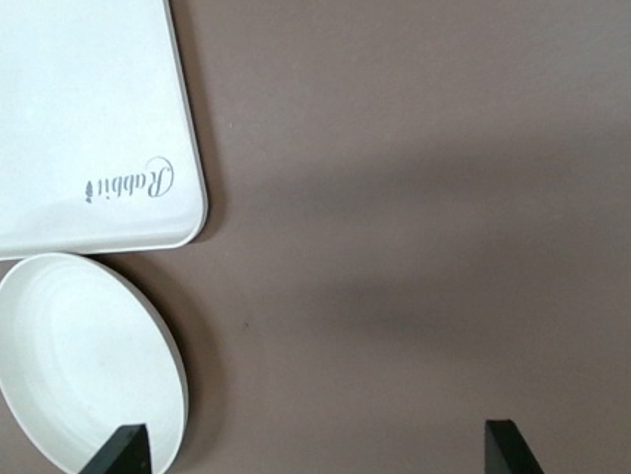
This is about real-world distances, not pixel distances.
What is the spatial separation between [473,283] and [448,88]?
0.11 meters

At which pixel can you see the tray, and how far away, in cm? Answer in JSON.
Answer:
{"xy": [43, 85], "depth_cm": 42.1}

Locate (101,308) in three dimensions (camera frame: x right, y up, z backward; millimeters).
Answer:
(-167, -56, -460)

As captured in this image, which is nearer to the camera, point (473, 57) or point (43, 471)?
point (473, 57)

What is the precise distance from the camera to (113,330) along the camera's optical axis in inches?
18.18

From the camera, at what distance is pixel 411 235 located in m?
0.33

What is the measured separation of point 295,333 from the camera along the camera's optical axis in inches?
15.21

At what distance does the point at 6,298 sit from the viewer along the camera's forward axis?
47.7cm

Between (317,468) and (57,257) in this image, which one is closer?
(317,468)

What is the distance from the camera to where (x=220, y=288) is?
0.40 m

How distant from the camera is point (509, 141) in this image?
29.3 cm

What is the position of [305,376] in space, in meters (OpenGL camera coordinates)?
(-0.006, -0.095, -0.392)

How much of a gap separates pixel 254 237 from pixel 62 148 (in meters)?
0.17

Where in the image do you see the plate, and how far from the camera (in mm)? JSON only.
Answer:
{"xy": [90, 363], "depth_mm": 486}

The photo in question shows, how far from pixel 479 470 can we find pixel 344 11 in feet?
0.95

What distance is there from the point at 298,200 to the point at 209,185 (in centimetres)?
6.7

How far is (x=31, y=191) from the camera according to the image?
0.45m

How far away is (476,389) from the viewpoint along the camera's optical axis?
0.34 metres

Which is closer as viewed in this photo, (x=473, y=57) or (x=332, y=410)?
(x=473, y=57)
